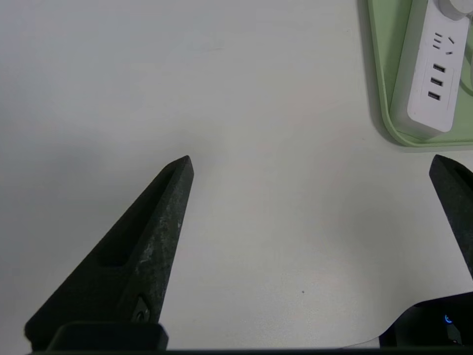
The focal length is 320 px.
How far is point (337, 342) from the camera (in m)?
0.270
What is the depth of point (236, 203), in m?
0.264
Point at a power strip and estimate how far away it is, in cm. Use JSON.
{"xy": [433, 52], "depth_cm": 29.3}
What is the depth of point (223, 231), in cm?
25.9
